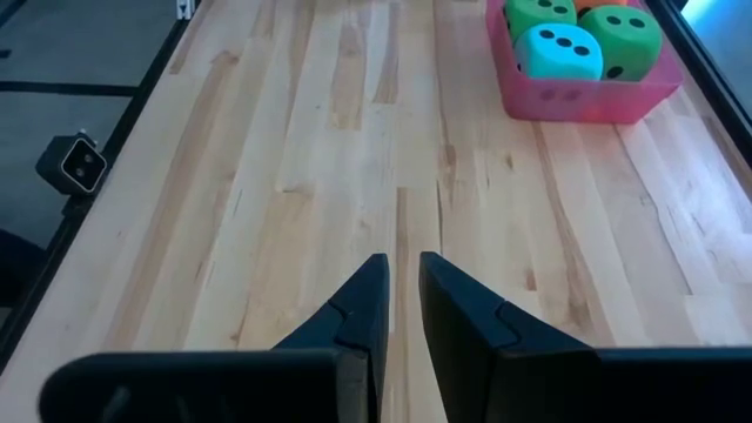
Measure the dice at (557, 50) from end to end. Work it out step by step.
Real size ≈ 8.9 cm
Edges: (515, 49), (600, 52)
Size in pixels = √((600 − 515)² + (52 − 49)²) = 85 px
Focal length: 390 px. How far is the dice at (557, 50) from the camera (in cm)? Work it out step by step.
Distance from the camera = focal length × real size ÷ size in pixels = 390 × 8.9 ÷ 85 = 40.8 cm
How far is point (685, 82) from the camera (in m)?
0.52
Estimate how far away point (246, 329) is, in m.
0.33
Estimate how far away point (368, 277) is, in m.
0.09
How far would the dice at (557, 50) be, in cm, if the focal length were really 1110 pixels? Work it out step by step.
Distance from the camera = focal length × real size ÷ size in pixels = 1110 × 8.9 ÷ 85 = 116.2 cm
